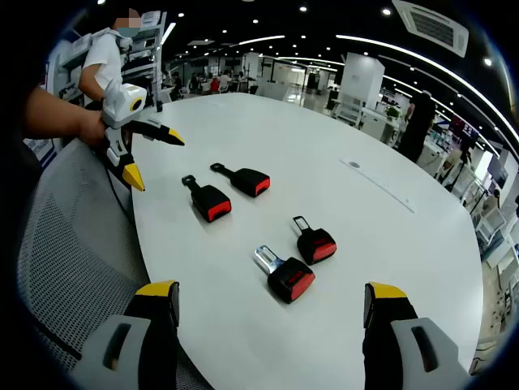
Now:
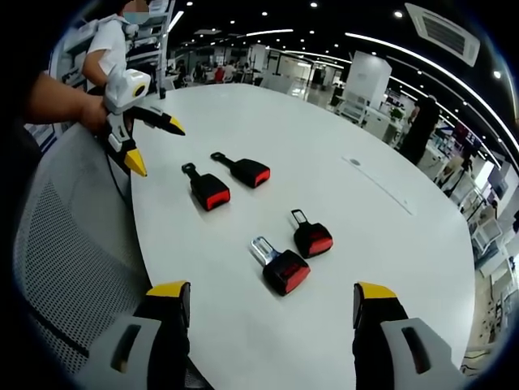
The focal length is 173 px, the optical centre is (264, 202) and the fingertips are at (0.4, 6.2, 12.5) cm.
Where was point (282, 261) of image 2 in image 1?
[286, 269]
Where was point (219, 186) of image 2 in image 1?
[220, 197]
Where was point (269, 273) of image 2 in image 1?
[274, 281]
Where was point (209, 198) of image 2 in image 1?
[210, 210]
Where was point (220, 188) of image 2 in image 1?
[221, 198]
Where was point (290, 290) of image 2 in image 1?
[296, 297]
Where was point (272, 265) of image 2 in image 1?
[277, 273]
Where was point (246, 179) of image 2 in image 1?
[247, 188]
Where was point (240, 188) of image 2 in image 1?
[241, 197]
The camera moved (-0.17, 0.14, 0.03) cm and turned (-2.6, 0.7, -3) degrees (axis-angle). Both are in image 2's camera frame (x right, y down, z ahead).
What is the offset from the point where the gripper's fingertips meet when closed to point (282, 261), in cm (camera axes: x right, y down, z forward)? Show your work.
In image 1: (286, 269)
Lens distortion: small
Corrected for the turn = (286, 269) rotated by (2.6, -0.7, 3) degrees = (280, 261)
Parallax in x = 280 - 282 = -2 px, too small to triangulate
Depth ~ 21.8 cm
Right of the camera ~ 2.3 cm
Down from the camera ~ 7.8 cm
From the fingertips = (right, down, depth) - fingertips = (2.3, 7.8, 21.8) - (0.4, 6.2, 12.5) = (1.9, 1.6, 9.3) cm
If I closed now, would that point be between the fingertips? no
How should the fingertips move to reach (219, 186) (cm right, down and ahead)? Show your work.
In image 1: (220, 197)
Lens distortion: small
Corrected for the turn = (220, 197) rotated by (2.6, -0.7, 3) degrees = (218, 187)
Parallax in x = 218 - 219 = -1 px, too small to triangulate
Depth ~ 29.0 cm
Right of the camera ~ -7.8 cm
Down from the camera ~ -2.7 cm
From the fingertips = (right, down, depth) - fingertips = (-7.8, -2.7, 29.0) - (0.4, 6.2, 12.5) = (-8.2, -8.9, 16.5) cm
If I closed now, would that point be between the fingertips? no
